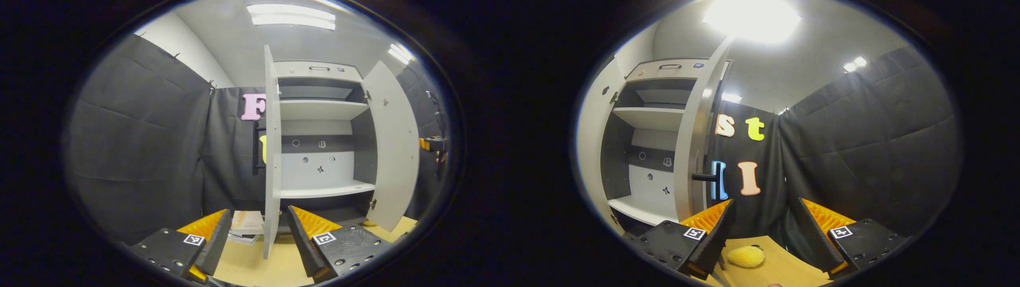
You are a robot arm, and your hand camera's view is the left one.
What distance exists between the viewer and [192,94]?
102.3 centimetres

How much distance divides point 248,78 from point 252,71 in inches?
14.03

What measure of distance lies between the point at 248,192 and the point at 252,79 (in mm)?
2966

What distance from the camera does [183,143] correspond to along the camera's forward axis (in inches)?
35.31

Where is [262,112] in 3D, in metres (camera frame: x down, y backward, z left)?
(-0.368, -1.187, -0.075)

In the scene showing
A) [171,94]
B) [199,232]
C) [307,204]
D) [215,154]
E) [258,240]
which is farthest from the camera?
[215,154]

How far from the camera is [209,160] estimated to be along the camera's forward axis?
1.09 m

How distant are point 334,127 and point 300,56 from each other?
2013 mm

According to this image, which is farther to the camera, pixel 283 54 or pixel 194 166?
pixel 283 54

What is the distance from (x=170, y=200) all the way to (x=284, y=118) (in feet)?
3.36

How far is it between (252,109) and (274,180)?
106.7 centimetres

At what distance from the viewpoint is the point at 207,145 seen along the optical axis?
112.2cm

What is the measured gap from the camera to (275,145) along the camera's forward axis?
28.5cm

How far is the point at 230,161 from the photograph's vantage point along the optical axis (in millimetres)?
1082

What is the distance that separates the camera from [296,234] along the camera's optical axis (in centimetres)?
8.8

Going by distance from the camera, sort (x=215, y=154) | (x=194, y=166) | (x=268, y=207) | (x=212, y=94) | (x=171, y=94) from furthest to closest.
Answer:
(x=212, y=94) > (x=215, y=154) > (x=194, y=166) > (x=171, y=94) > (x=268, y=207)

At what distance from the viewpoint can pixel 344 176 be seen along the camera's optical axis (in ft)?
2.23

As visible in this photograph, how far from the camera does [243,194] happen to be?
40.04 inches

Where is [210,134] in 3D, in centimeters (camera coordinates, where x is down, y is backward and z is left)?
(-13.0, -114.7, 42.0)

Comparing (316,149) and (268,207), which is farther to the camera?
(316,149)

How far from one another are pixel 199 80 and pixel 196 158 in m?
0.93

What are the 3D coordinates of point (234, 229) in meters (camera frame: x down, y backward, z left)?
(0.516, -0.539, 0.108)

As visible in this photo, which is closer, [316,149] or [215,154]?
[316,149]
